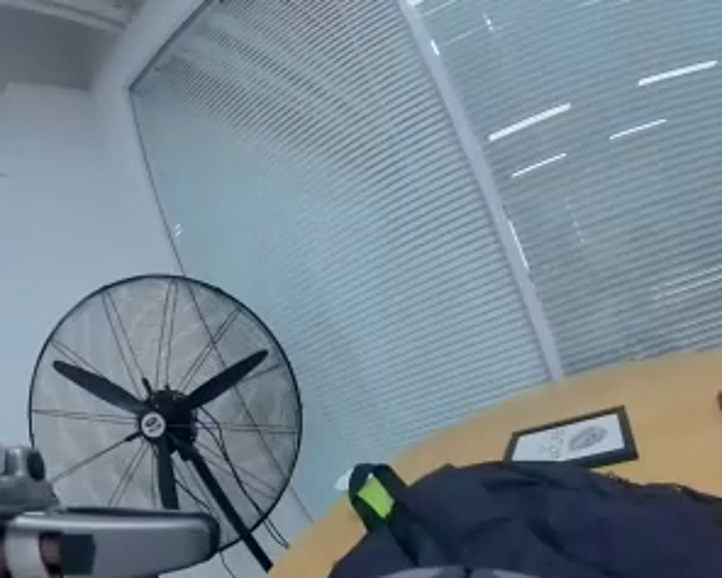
Operator: how far away is the spot at (379,342) from the camera in this shot
Measure in cm.
Robot: 106.3 centimeters
Operator: How far off is the backpack seen at (659,532) from whoever took this picture (cm)?
Robot: 15.7 centimeters
Operator: quick q: the spot at (269,264) under 250 centimeters from the cam? Write 1 for yes and 0 for no.
Robot: 1
Operator: need distance the backpack seen at (659,532) to the spot at (318,428)
Measure in cm.
Robot: 115.0 centimeters
Operator: Which one is closer up, the spot at (318,428) or the spot at (598,447)?
Robot: the spot at (598,447)
Operator: The spot at (559,564) and the spot at (213,325): how much farther off is the second one (cm)?
Robot: 86.3 centimeters
